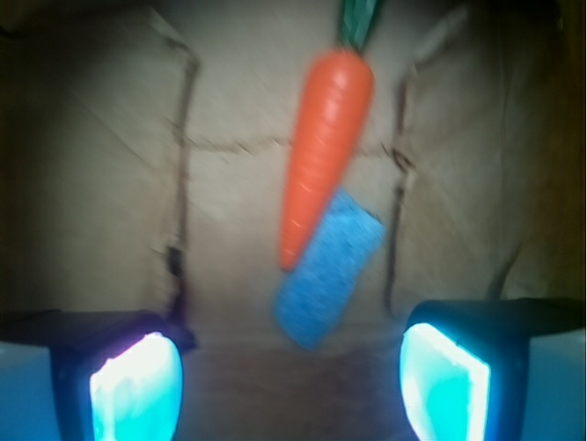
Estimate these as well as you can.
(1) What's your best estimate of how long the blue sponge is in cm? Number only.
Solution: 6.4
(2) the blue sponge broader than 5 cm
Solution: No.
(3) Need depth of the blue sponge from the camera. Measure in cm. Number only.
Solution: 13.1
